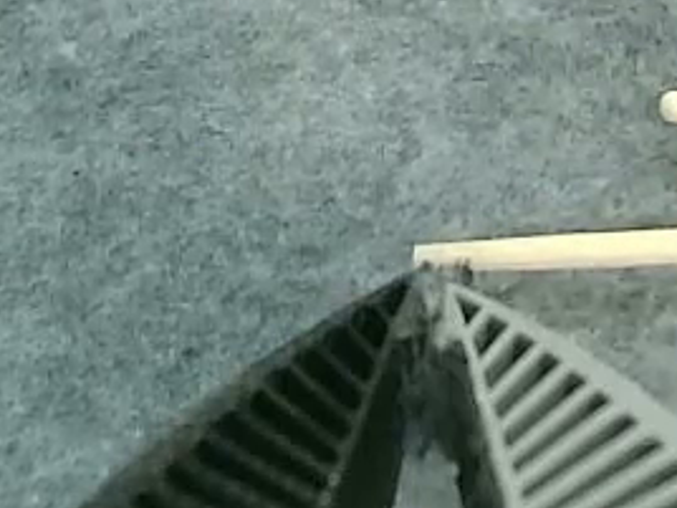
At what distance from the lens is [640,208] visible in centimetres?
18.6

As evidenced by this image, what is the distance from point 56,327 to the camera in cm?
20.4

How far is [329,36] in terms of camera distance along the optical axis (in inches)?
8.41

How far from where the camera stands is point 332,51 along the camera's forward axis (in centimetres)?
21.2

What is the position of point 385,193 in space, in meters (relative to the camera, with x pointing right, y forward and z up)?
(0.008, 0.198, 0.010)

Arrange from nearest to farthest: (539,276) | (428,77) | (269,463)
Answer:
(269,463) → (539,276) → (428,77)

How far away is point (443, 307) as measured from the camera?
0.442ft

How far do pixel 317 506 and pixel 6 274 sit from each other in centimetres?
12.5

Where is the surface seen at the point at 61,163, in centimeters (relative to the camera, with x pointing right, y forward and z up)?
(-5.0, 21.7, 1.7)

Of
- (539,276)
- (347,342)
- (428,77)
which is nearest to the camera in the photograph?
(347,342)

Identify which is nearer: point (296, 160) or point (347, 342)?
point (347, 342)

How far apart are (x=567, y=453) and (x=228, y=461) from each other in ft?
0.097

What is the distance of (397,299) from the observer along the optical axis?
0.137 metres

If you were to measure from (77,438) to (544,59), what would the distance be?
0.332ft

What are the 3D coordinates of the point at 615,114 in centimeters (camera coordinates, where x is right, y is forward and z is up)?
(4.8, 19.3, 2.4)

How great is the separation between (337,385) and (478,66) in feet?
0.330

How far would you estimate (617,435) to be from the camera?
0.102 m

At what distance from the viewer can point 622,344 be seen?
7.00 inches

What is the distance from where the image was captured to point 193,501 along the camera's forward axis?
98 millimetres

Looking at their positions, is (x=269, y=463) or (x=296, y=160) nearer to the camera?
(x=269, y=463)

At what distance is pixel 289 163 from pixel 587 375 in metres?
0.104

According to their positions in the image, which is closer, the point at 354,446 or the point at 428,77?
the point at 354,446
